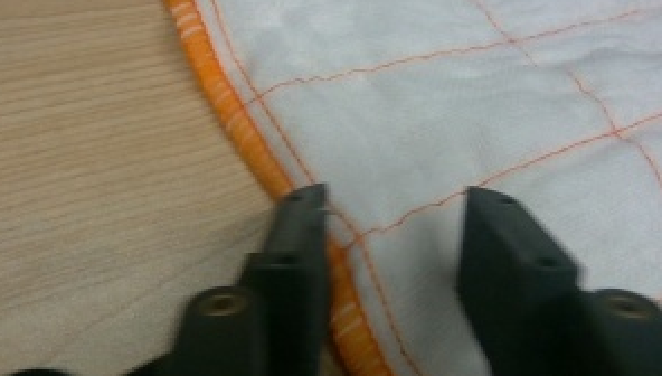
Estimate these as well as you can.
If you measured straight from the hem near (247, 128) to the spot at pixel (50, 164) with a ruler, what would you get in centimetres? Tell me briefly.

That's roughly 4.7 cm.

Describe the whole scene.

A white stitched cloth covers the right side of a light wood-grain surface, its orange edge curving down through the view. Orange lines of stitching cross the cloth in a grid. Two dark, blurry gripper fingers reach in from the bottom, one on either side of a patch of the cloth.

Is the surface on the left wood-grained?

Yes, it has a light wood grain.

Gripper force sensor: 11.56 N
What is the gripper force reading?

11.56 N

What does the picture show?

A white cloth with orange stitching and an orange edge lies on a wood-grain surface, with dark gripper fingers in front of it.

